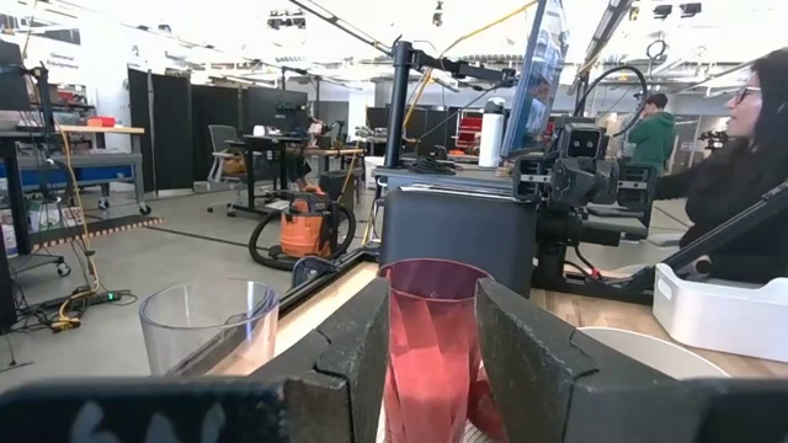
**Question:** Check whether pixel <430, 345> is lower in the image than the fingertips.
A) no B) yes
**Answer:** B

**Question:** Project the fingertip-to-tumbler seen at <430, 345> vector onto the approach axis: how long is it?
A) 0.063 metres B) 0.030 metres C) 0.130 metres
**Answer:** C

